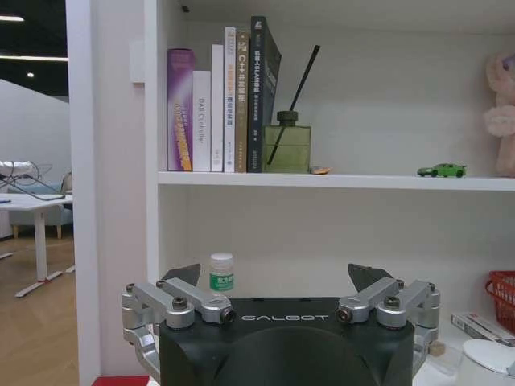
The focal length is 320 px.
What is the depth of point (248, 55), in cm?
52.3
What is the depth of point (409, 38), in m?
0.71
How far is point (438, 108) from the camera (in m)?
0.73
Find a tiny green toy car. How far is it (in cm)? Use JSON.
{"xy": [442, 170], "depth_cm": 55.7}
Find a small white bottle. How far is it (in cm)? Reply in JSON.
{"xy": [220, 272], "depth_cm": 52.9}
